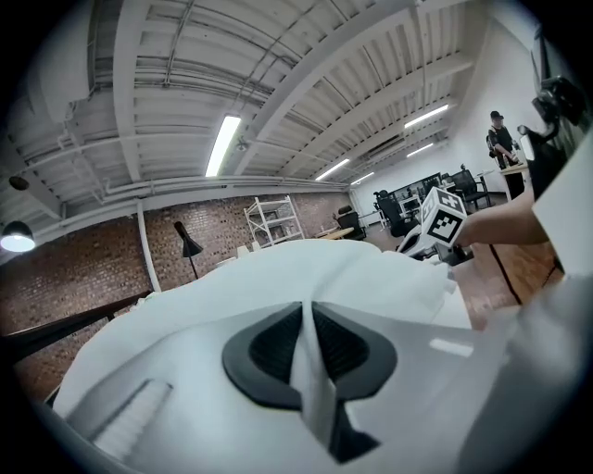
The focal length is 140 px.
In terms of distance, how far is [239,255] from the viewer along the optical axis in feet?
7.024

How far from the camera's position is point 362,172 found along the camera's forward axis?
5.156m

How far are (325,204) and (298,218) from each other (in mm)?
1751

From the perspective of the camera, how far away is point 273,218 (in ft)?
12.254

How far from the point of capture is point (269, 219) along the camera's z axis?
3631 mm

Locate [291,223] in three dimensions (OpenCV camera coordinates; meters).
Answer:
(-0.255, -0.270, 3.677)

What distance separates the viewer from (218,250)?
2563 millimetres

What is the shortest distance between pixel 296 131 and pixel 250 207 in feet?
6.253

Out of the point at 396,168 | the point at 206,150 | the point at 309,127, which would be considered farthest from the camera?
the point at 396,168

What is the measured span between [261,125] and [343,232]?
207.8 centimetres

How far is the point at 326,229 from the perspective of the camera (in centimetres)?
519.2

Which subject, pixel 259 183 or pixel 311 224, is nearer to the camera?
pixel 259 183

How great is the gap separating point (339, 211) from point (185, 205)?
139.30 inches

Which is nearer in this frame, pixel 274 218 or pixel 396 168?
pixel 274 218

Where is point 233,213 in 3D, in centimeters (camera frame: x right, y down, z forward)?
(-154.2, -46.3, 298.2)

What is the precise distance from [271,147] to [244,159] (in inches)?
31.18

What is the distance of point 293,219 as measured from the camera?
373.8 cm

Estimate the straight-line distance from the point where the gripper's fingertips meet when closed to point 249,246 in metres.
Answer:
3.171

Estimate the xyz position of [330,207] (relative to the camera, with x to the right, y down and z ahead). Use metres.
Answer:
(1.210, -1.078, 5.699)

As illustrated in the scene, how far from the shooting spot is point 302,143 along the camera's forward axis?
304.3cm

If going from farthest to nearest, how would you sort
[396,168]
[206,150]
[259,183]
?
[396,168]
[259,183]
[206,150]

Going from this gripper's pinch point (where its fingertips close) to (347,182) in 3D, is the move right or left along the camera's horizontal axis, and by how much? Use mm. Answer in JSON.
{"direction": "right", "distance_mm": 1892}

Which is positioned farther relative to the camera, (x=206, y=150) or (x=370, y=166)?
(x=370, y=166)

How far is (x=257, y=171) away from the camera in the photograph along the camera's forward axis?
3.458 meters

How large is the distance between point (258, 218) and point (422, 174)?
6.134 m

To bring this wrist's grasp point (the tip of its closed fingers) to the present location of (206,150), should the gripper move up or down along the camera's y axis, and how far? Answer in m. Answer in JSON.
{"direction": "up", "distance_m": 1.544}

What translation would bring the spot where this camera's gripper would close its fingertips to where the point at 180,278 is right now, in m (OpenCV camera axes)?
(-2.125, 0.728, 1.844)
